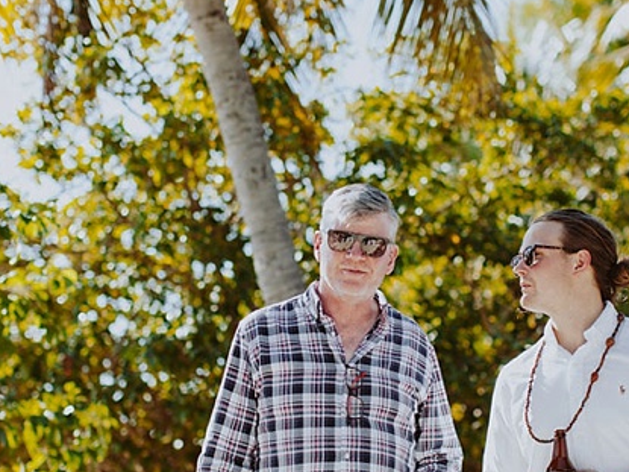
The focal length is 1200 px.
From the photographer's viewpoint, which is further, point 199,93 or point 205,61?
point 199,93

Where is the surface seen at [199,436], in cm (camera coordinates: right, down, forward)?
(-81, 141, 844)

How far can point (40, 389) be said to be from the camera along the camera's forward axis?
8.20 m

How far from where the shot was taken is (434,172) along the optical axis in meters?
9.29

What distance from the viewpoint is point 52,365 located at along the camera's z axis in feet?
26.7

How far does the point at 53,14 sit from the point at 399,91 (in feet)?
8.72

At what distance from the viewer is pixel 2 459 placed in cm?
779

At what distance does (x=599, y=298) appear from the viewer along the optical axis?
3301 millimetres

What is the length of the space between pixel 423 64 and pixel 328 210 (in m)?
4.25

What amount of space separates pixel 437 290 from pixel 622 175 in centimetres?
226

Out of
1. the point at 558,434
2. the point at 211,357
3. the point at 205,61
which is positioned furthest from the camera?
the point at 211,357

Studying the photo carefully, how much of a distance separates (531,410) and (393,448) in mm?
401

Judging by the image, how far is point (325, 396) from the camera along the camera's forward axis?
3.33 m

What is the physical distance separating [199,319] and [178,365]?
360 mm

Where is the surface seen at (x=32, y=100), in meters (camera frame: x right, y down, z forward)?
(-2.08, -0.99, 8.94)

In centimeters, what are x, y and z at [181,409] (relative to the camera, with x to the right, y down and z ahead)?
(-92, 120, 829)

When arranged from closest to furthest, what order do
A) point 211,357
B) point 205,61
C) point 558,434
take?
point 558,434 → point 205,61 → point 211,357

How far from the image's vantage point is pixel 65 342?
828cm

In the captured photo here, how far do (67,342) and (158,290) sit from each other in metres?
0.77

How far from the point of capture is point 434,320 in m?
8.77

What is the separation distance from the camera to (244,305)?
28.0 feet

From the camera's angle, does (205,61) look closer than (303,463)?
No
